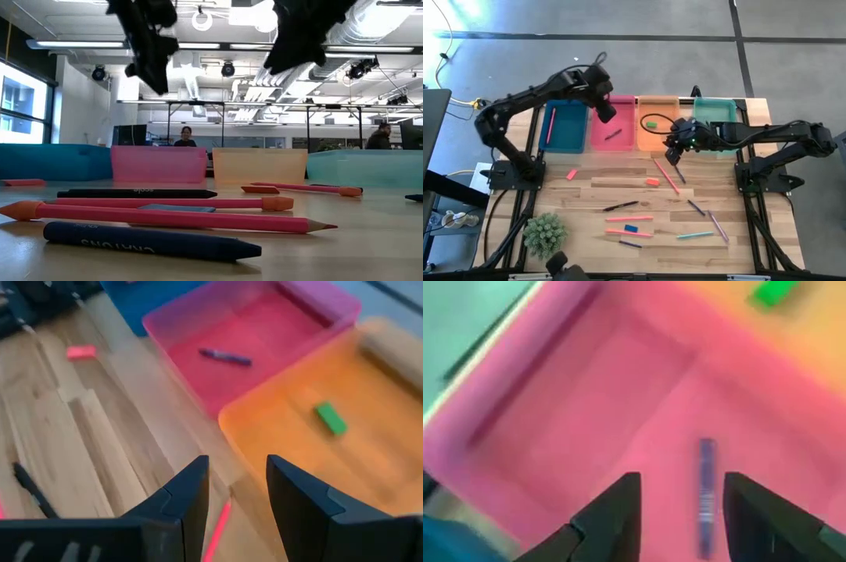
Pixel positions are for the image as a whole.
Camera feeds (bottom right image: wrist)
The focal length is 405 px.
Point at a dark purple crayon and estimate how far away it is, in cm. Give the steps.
Pixel: (705, 511)
Opposite edges: (706, 438), (706, 558)
Size in the image = 558 − 438 = 120 px
True size ≈ 8.9 cm
Depth = focal length × true size ÷ size in the image = 405 × 8.9 ÷ 120 = 30.0 cm
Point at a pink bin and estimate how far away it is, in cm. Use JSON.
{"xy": [500, 407], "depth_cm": 30.5}
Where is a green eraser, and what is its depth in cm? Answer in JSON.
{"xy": [780, 282], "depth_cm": 31.1}
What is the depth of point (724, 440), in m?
0.30
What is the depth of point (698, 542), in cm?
29.6
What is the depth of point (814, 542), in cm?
6.8
